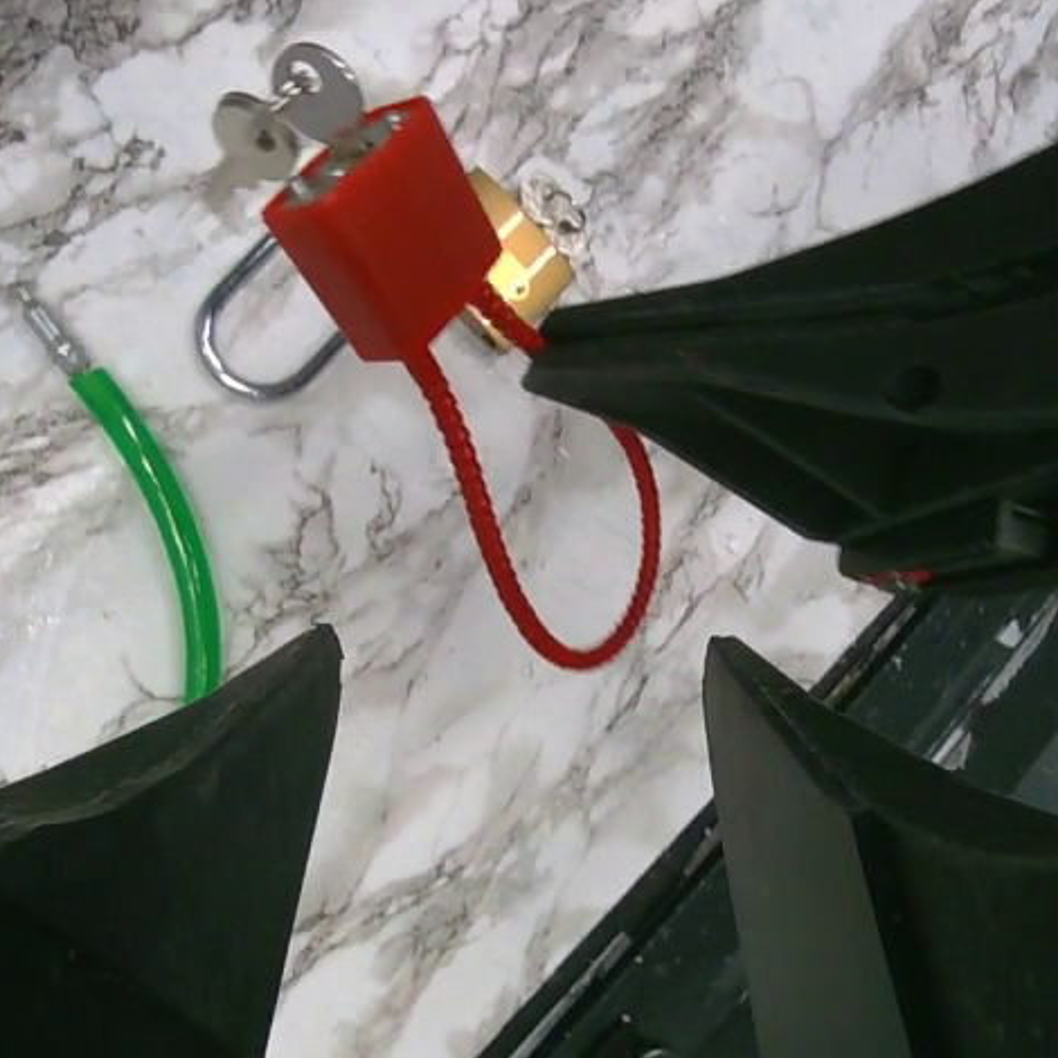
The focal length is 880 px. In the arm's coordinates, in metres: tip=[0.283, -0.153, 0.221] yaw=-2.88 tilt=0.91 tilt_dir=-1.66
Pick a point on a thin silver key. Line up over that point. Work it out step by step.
Thin silver key: pixel (316, 86)
Spot straight below the gripper: (325, 578)
Error right in the picture ≈ -0.032 m
Error up in the picture ≈ 0.092 m
Picture right, in the arm's axes = (cos(yaw), sin(yaw)) = (cos(-2.88), sin(-2.88)) = (-0.966, -0.259)
Picture up, in the arm's axes = (-sin(yaw), cos(yaw)) = (0.259, -0.966)
Move = error right · picture right + error up · picture up = -0.032 · (-0.966, -0.259) + 0.092 · (0.259, -0.966) = (0.055, -0.081) m
Target = tip + move = (0.283, -0.153) + (0.055, -0.081) = (0.338, -0.234) m
Length of the move = √(0.055² + (-0.081)²) = 0.098 m
Lined up before the move (within 0.02 m)? 0.098 ≥ 0.02, so no
